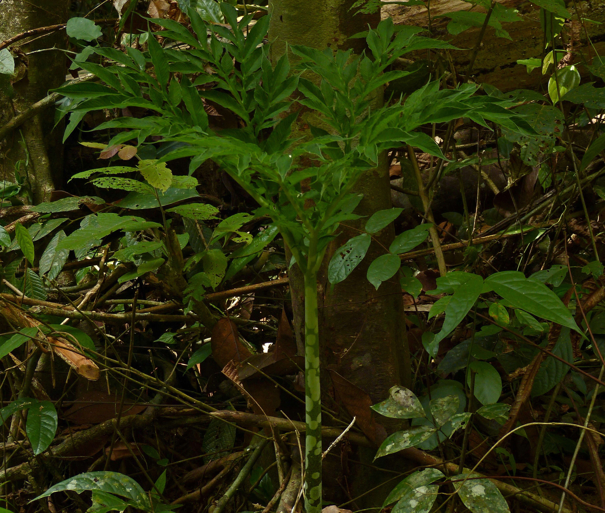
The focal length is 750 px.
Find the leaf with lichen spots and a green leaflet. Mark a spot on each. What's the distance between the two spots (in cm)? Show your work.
Leaf with lichen spots: pixel (405, 440), depth ≈ 96.0 cm
Green leaflet: pixel (103, 485), depth ≈ 95.1 cm
Gap across the image ≈ 38.8 cm
Depth gap = 96.0 - 95.1 = 0.9 cm
Straight-line distance = √(gap across the image² + depth gap²) = √(38.8² + 0.9²) = 38.8 cm
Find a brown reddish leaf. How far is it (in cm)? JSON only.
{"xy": [98, 408], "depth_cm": 129.5}
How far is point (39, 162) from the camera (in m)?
1.62
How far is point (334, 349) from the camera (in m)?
1.10
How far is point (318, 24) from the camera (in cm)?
110.6
